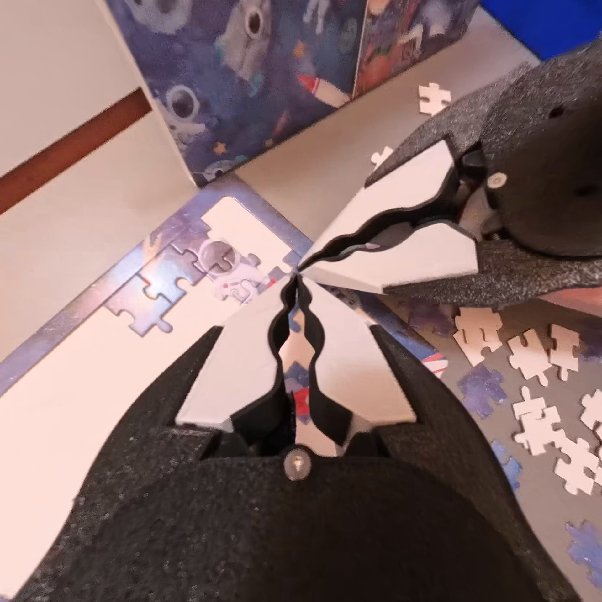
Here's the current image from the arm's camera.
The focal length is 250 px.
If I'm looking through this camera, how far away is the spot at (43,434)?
approximately 14.1 cm
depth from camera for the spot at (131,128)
approximately 17.9 cm
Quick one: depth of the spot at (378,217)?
approximately 13.1 cm
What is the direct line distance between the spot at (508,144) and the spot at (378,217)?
approximately 5.5 cm
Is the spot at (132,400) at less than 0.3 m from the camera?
yep
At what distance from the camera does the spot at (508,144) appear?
approximately 9.5 cm
